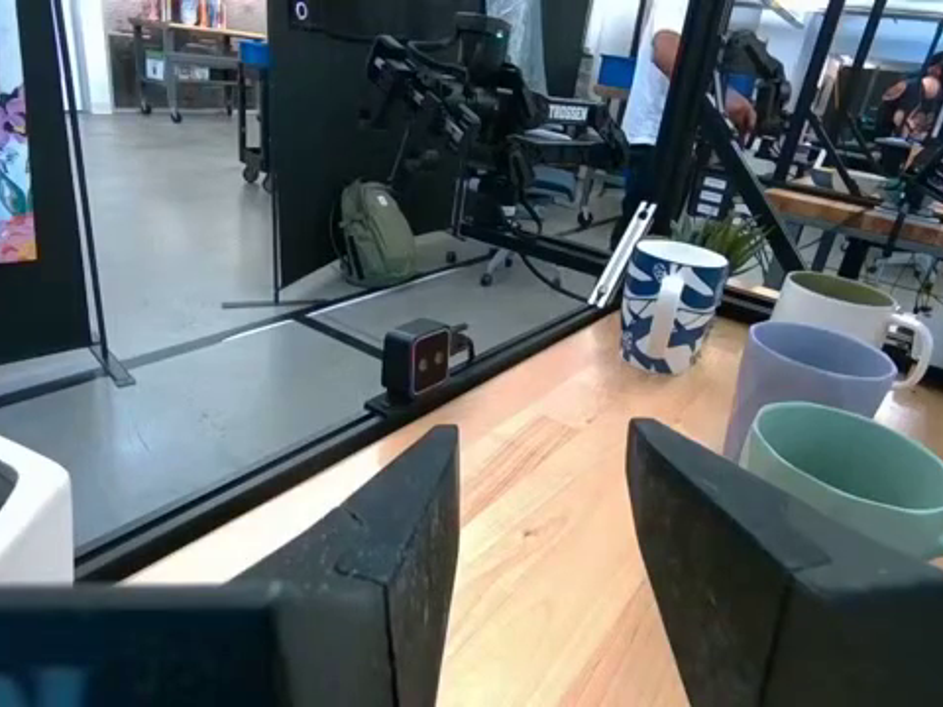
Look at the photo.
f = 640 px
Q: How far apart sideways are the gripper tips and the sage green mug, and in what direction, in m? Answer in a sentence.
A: Seen from the wrist camera, the sage green mug is offset from the fingertips by 0.168 m right.
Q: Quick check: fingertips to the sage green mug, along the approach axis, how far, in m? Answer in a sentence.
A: Projected onto the approach axis, the distance from the fingertips to the sage green mug comes to 0.194 m.
